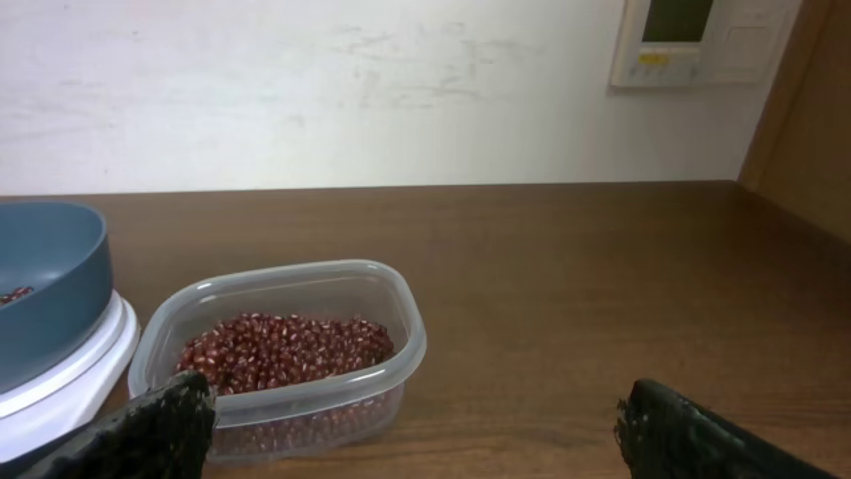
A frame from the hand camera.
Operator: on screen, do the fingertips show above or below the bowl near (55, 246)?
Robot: Below.
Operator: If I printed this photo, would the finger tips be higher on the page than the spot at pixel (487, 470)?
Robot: Yes.
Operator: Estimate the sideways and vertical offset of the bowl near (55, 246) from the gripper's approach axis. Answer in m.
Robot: Left by 0.290m, then down by 0.074m.
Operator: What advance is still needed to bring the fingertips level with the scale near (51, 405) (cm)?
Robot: 12.3cm.
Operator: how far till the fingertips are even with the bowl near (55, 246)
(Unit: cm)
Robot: 22.9cm.
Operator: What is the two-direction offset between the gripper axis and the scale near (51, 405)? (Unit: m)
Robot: Left by 0.228m, then down by 0.131m.
